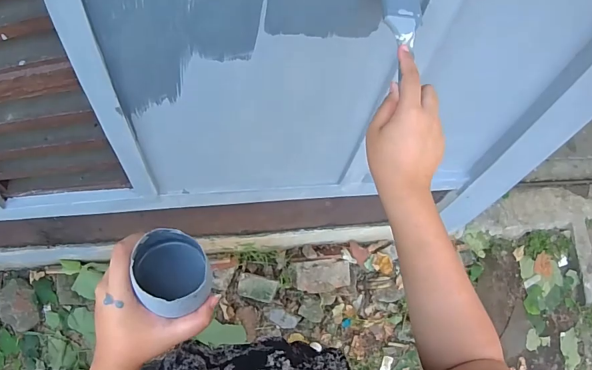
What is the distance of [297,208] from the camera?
1129 millimetres

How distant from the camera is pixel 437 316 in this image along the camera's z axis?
1.324ft

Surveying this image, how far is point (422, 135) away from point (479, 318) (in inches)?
8.25

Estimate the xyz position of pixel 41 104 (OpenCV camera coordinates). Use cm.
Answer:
(-45.3, -15.1, 62.2)

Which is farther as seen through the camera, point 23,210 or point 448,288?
point 23,210

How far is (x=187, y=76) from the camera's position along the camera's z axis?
1.911 feet

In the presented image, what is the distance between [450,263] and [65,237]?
1179 mm

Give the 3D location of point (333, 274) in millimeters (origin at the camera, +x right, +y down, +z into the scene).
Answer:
(127, 300, 1358)

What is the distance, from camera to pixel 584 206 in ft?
5.780

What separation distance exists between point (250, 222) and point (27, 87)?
0.768 meters

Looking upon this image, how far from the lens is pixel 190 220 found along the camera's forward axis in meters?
1.143

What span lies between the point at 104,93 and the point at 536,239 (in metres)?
1.856

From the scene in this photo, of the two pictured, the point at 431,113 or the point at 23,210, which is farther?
the point at 23,210

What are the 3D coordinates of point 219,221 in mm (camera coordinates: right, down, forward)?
(-221, 104, 1166)

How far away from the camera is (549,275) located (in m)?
1.655

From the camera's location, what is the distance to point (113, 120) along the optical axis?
24.73 inches

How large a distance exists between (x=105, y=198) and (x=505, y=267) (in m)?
1.589

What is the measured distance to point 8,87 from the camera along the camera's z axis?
1.771 ft

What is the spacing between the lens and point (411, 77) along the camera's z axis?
16.53 inches

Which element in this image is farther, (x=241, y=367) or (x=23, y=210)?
(x=23, y=210)

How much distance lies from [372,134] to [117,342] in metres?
0.333
